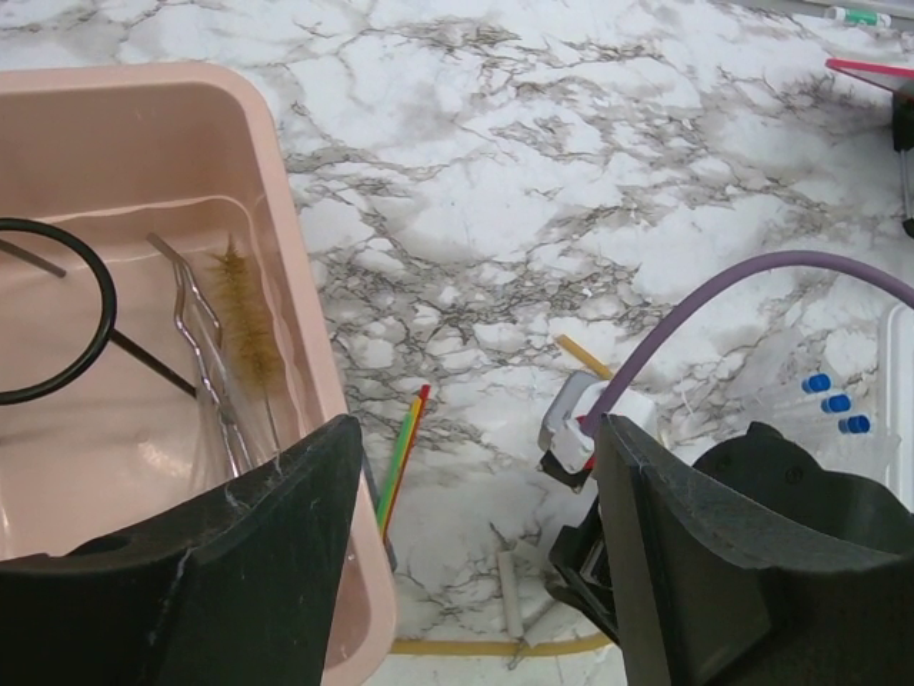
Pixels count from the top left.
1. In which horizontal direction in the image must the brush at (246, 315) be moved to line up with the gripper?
right
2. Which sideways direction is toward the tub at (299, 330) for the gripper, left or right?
left
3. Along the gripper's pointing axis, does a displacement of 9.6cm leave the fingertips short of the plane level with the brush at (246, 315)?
yes
